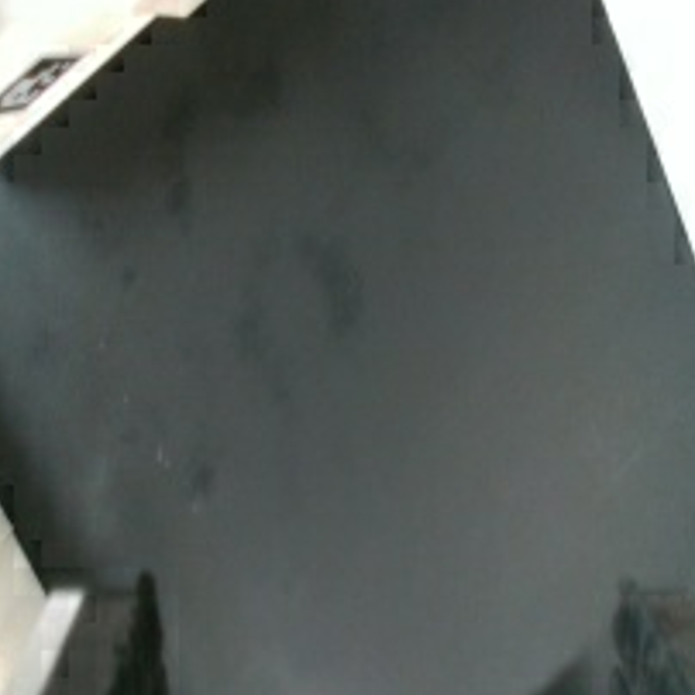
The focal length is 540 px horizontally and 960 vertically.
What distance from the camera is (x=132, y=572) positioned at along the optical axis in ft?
0.639

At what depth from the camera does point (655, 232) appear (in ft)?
0.534

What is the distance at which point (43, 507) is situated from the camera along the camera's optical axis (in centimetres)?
19.2

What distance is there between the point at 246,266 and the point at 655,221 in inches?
4.91

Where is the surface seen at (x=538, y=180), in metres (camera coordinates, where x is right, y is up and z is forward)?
(0.057, 0.028, 0.162)

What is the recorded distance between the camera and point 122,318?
17.8cm

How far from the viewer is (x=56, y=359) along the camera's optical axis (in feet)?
0.599

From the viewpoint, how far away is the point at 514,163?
16.2cm

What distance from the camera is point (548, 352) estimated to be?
17.1cm

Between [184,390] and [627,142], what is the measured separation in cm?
14.4

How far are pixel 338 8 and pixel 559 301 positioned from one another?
0.274ft

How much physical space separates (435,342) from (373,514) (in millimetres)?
40

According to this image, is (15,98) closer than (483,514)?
Yes

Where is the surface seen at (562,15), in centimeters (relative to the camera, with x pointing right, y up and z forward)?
(6.1, 5.3, 15.4)

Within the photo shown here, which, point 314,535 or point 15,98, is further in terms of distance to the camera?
point 314,535

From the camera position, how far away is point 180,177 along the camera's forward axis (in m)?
0.169

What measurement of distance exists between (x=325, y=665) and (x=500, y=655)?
62mm

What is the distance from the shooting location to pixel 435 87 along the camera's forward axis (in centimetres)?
16.0

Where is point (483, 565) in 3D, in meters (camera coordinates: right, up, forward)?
(0.046, -0.042, 0.185)
